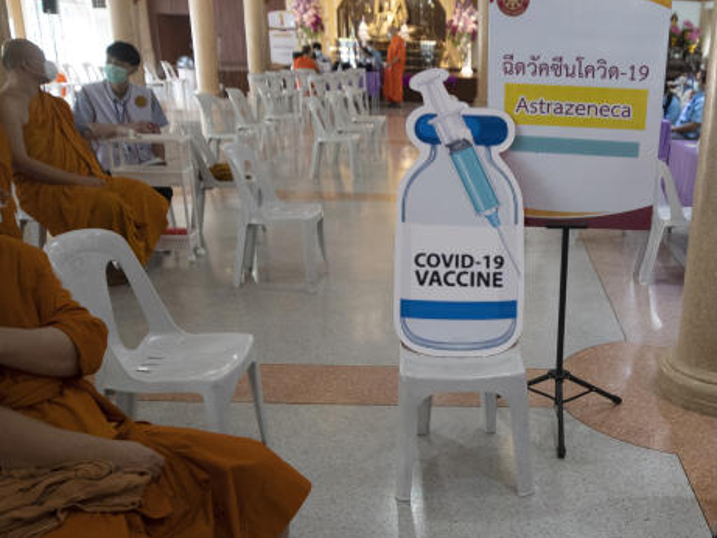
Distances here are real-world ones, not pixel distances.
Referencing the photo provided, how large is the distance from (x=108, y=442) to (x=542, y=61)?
1.73m

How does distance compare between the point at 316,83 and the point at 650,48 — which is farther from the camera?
the point at 316,83

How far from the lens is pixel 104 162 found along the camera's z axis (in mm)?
5130

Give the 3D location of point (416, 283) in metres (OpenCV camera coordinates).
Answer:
(0.19, 0.05, 2.45)

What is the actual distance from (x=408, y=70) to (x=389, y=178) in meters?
9.83

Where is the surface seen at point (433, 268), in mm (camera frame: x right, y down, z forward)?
(238, 2, 2445)

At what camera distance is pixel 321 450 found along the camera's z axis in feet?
8.93

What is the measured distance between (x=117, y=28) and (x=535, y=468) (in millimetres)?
10581

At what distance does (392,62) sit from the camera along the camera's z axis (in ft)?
53.3

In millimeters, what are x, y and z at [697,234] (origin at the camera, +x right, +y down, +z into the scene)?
(1290, -131, 2892)

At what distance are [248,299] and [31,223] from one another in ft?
3.94

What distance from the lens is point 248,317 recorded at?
411cm

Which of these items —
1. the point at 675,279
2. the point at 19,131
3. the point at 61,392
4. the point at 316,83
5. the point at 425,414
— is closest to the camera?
the point at 61,392

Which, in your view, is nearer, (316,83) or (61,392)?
(61,392)

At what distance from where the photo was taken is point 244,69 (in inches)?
816

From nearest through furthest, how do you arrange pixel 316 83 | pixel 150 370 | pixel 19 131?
pixel 150 370 → pixel 19 131 → pixel 316 83

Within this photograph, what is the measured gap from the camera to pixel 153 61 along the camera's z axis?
68.3ft

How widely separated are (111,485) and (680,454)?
195 cm

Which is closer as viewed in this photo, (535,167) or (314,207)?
(535,167)

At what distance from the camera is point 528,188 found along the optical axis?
8.46 ft

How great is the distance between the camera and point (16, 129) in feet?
13.3

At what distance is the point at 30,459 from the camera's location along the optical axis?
1467 mm

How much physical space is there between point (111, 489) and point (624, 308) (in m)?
3.35
